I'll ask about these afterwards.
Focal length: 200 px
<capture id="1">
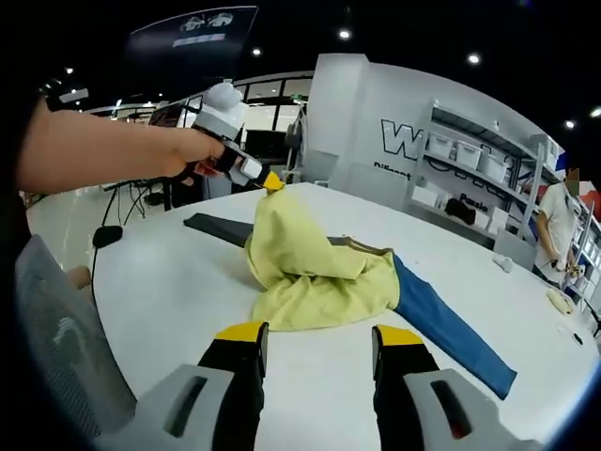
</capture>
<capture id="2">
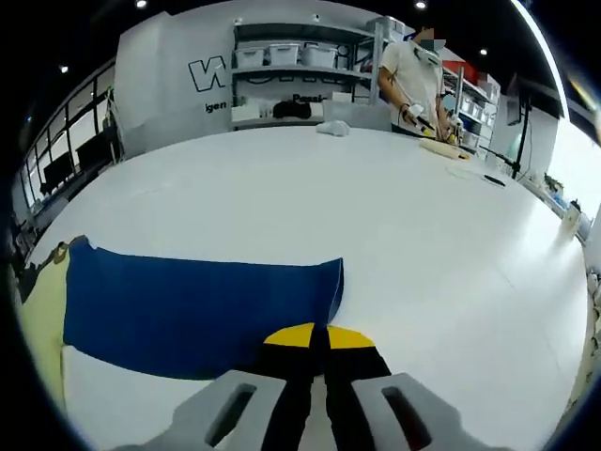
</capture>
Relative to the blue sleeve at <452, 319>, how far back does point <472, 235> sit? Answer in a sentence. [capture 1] The depth of point <472, 235> minus the depth of the blue sleeve at <452, 319> comes out to 164.2cm.
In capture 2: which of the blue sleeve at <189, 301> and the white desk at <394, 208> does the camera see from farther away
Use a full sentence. When the blue sleeve at <189, 301> and the white desk at <394, 208> are compared by camera distance, the farther is the white desk.
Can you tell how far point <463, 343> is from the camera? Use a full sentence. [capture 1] Relative to the camera, point <463, 343> sits at a depth of 23.8cm.
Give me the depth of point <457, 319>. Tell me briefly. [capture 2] Point <457, 319> appears at a camera distance of 12.2cm.
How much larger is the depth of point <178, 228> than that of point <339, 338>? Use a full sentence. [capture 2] Point <178, 228> is more remote from the camera than point <339, 338> by 11.9cm.
